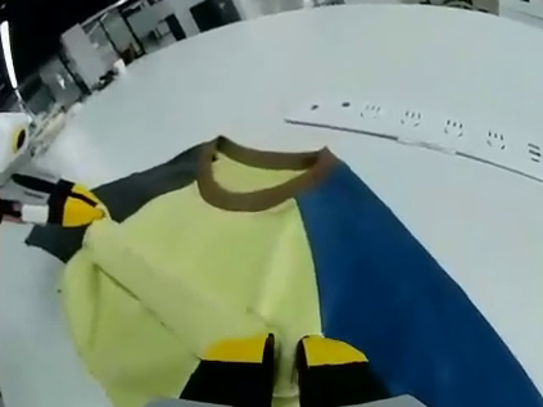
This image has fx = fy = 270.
how far the surface at 415,31 from the surface at 384,21
0.102 m
What depth does the camera see the surface at 202,184 at?
0.258 m
The surface at 415,31 or the surface at 126,289, which one's closer?
the surface at 126,289
What's the depth to the surface at 384,21?
0.436 m
